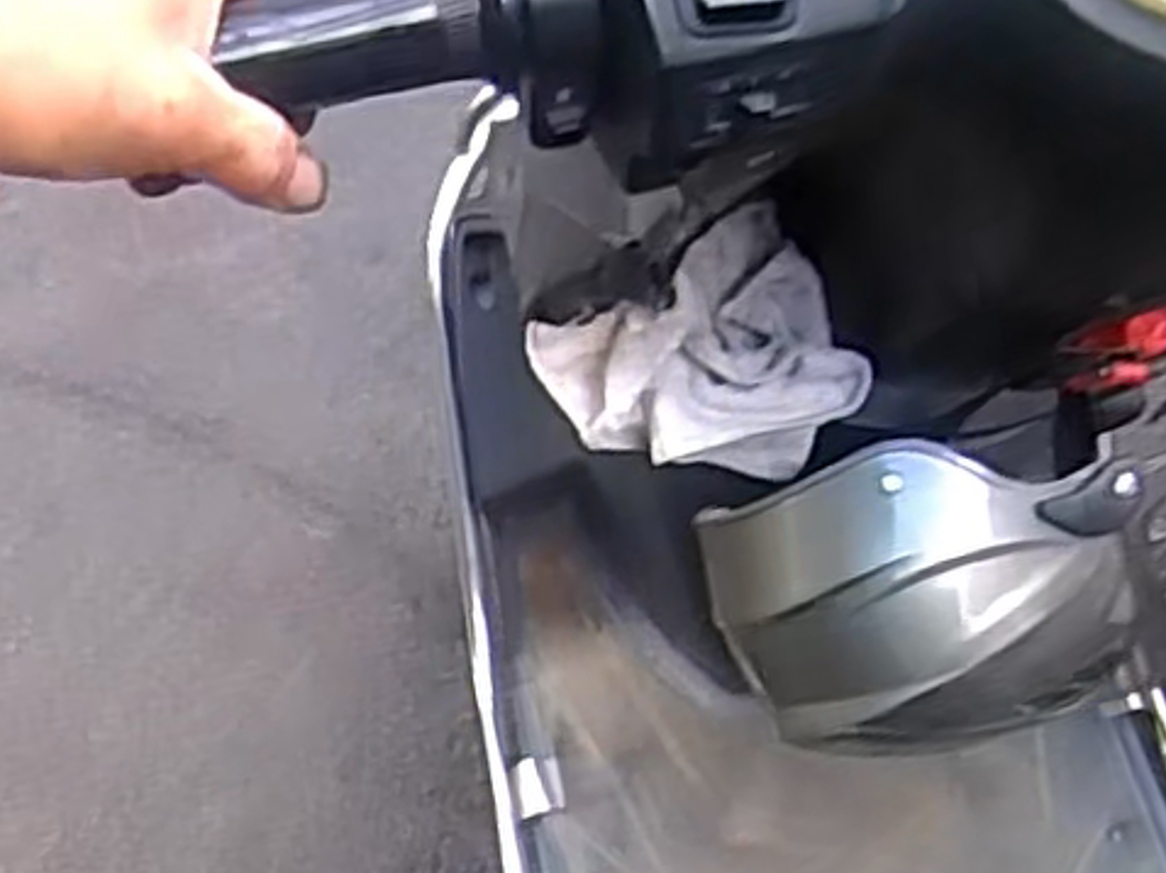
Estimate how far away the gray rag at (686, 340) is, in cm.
71.6
